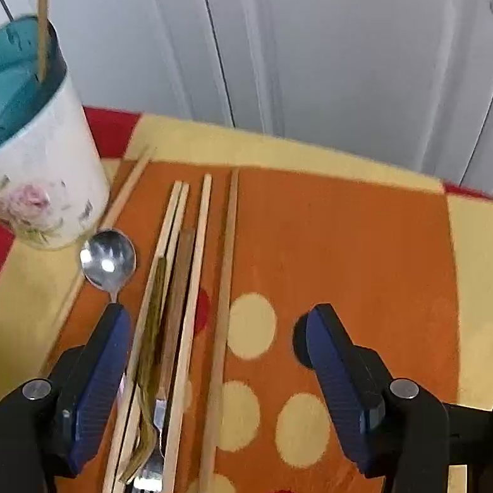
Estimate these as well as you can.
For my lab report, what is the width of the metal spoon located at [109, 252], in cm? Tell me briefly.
Measured across, the metal spoon located at [109, 252] comes to 3.9 cm.
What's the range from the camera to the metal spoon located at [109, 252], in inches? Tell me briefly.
The range from the camera to the metal spoon located at [109, 252] is 9.9 in.
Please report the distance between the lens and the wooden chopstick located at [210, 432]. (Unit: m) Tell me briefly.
The wooden chopstick located at [210, 432] is at a depth of 0.188 m.
